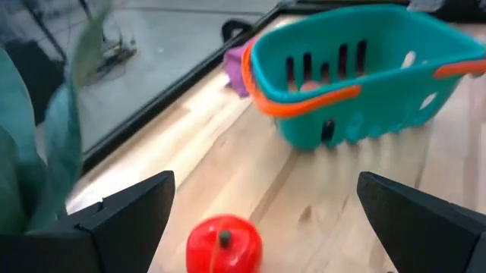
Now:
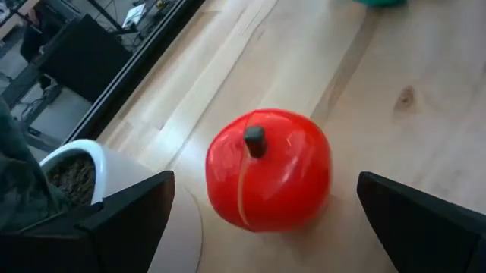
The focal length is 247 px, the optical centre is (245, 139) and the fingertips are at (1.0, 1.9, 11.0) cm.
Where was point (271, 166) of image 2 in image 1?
[231, 254]
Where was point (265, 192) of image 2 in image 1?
[225, 268]
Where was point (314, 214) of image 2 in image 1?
out of view
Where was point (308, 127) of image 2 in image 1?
[254, 231]
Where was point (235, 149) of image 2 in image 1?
[209, 239]
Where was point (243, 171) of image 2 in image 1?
[213, 254]
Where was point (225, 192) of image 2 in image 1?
[202, 264]
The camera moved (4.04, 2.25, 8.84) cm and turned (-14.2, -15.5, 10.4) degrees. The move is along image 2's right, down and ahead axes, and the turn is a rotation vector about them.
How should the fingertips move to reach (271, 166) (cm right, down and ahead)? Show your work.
Same point in image 1: (231, 254)
Lens distortion: small
Corrected for the turn = (231, 254) rotated by (14.2, 15.5, -10.4) degrees = (312, 183)
Disparity in x = 312 - 271 = 41 px
Pixels from centre = 312 - 245 = 67 px
Depth = (focal length * move right - pixels from centre * move ahead) / disparity = (247 * 4.04 - 67 * 8.84) / 41 = (997.88 - 592.28) / 41 = 405.6 / 41 = 9.9 cm
Right of the camera = (x - centre x) * depth / focal length = (271 - 245) * 9.9 / 247 = 1.0 cm
Down from the camera = (y - centre y) * depth / focal length = (166 - 139) * 9.9 / 247 = 1.1 cm
Offset = (right, down, depth) - fingertips = (1.0, 1.1, 9.9) - (1.0, 1.9, 11.0) = (0.0, -0.8, -1.1) cm
Between the fingers? maybe
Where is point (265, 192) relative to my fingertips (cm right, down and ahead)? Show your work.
Same point in image 1: (225, 268)
Lens distortion: small
Corrected for the turn = (225, 268) rotated by (14.2, 15.5, -10.4) degrees = (308, 195)
Disparity in x = 308 - 265 = 43 px
Pixels from centre = 308 - 245 = 63 px
Depth = (focal length * move right - pixels from centre * move ahead) / disparity = (247 * 4.04 - 63 * 8.84) / 43 = (997.88 - 556.92) / 43 = 440.96 / 43 = 10.3 cm
Right of the camera = (x - centre x) * depth / focal length = (265 - 245) * 10.3 / 247 = 0.8 cm
Down from the camera = (y - centre y) * depth / focal length = (192 - 139) * 10.3 / 247 = 2.2 cm
Offset = (right, down, depth) - fingertips = (0.8, 2.2, 10.3) - (1.0, 1.9, 11.0) = (-0.2, 0.3, -0.7) cm
Between the fingers? yes
